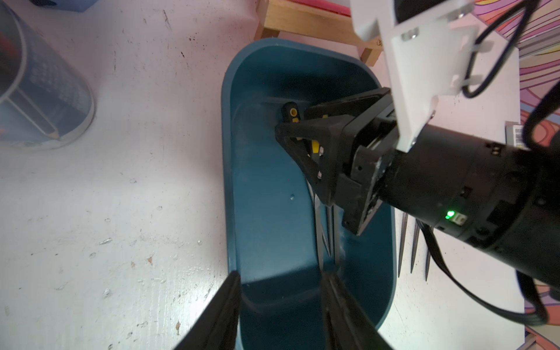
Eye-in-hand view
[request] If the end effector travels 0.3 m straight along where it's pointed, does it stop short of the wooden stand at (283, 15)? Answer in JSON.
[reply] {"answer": false}
